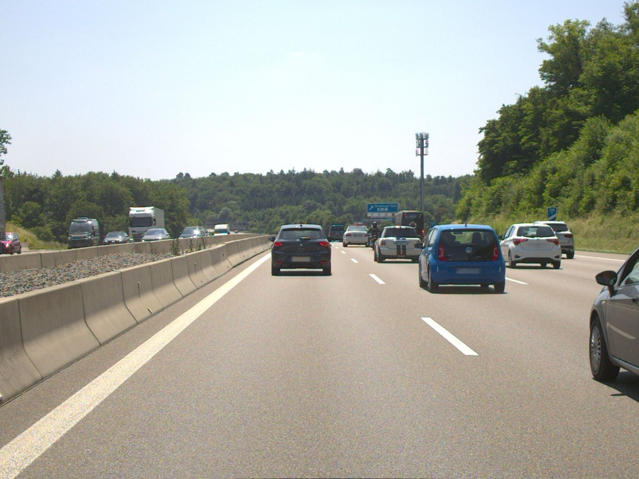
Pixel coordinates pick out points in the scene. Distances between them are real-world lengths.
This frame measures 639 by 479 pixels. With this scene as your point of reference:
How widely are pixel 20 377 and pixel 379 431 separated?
137 inches

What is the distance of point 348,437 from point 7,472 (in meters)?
2.46

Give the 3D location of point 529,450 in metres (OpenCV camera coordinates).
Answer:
(1.40, 1.39, 9.11)

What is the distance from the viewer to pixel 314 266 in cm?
3703

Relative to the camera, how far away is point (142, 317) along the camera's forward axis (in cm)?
1946

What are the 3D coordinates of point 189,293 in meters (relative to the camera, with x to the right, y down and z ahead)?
(-2.48, 1.01, 26.05)

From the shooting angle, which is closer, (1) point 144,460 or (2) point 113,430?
(1) point 144,460

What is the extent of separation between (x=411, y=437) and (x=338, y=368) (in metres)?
4.48

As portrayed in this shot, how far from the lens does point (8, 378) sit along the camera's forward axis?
37.1 ft

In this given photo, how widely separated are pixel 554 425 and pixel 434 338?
24.1ft

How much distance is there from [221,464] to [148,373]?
5.16 metres

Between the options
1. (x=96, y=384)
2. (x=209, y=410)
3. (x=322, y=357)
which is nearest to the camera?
(x=209, y=410)

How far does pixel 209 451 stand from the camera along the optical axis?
9.06m

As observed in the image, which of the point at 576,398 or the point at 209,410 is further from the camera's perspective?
the point at 576,398

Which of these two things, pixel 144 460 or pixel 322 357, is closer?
pixel 144 460

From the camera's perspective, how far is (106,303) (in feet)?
55.9

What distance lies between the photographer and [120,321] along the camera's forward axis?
17.5m

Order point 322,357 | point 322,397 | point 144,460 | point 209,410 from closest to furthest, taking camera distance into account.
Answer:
1. point 144,460
2. point 209,410
3. point 322,397
4. point 322,357

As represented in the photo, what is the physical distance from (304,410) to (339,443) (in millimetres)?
1612

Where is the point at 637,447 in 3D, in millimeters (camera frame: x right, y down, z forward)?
(2161, 1401, 9282)

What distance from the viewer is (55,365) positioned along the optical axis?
1307 cm

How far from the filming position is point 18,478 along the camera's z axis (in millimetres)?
8010

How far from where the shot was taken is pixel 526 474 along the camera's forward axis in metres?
8.24
